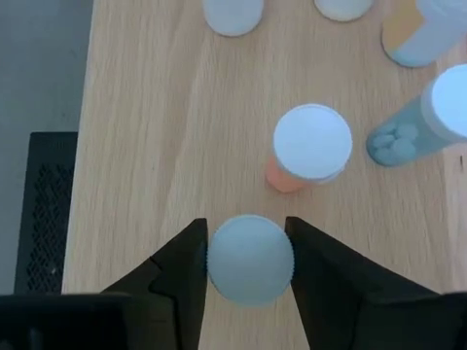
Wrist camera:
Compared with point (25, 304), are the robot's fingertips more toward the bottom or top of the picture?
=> top
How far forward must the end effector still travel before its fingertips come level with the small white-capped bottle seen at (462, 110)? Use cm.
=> roughly 0.8 centimeters
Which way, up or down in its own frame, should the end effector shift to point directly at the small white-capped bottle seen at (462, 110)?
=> up
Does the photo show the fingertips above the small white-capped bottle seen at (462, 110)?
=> no
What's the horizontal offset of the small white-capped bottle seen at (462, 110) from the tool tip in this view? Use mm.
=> right by 71 millimeters
